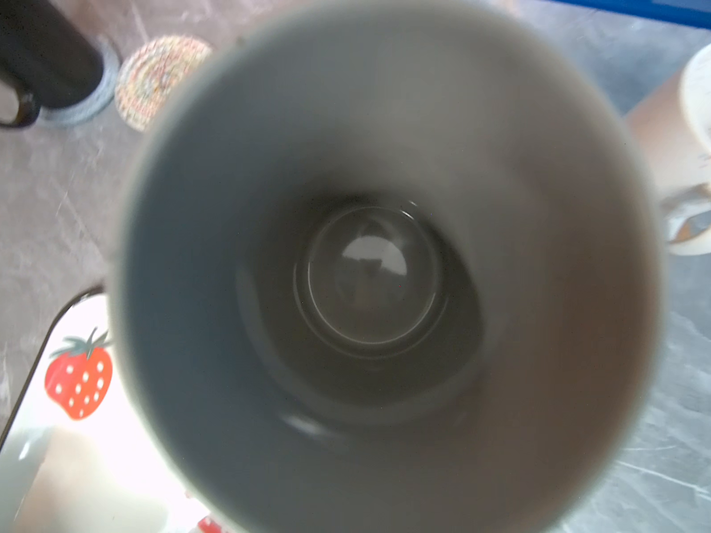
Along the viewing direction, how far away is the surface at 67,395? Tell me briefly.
The surface at 67,395 sits about 249 millimeters away.
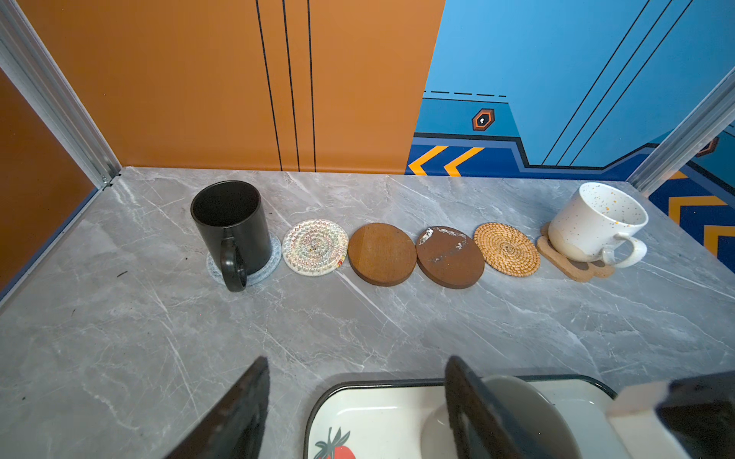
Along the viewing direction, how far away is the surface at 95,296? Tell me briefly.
The surface at 95,296 sits about 333 millimeters away.
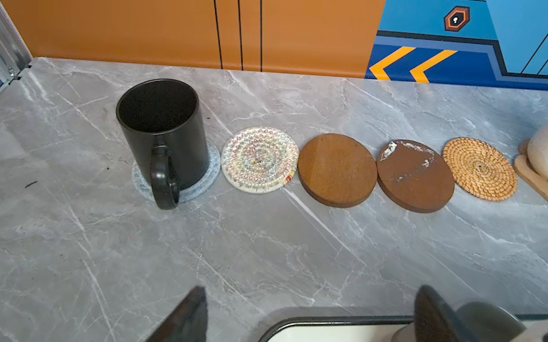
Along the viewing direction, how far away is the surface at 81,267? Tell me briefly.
The surface at 81,267 sits about 342 millimeters away.
